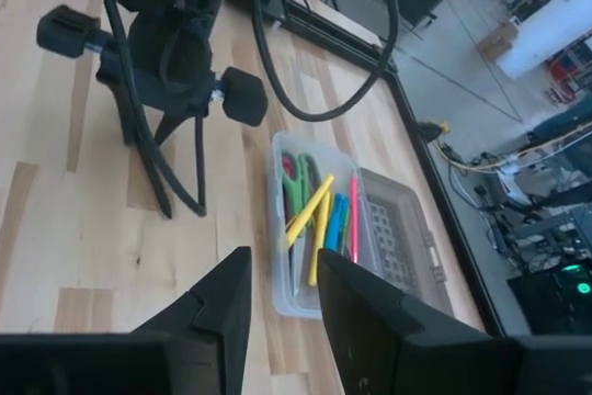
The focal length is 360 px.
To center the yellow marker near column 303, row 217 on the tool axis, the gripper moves 4 centimetres to the right and 10 centimetres down.
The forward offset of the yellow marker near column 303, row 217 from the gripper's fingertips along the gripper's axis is 26 centimetres.
